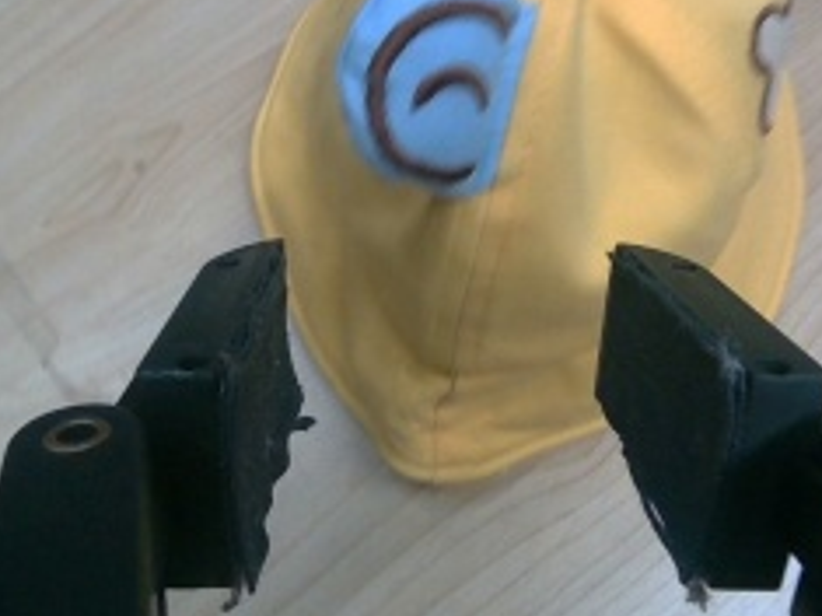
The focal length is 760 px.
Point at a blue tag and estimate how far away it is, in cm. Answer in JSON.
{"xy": [431, 57], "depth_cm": 13.9}
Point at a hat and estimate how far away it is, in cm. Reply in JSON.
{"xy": [529, 113], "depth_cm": 15.6}
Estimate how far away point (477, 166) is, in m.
0.157
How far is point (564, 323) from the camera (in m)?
0.185
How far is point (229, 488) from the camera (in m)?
0.078
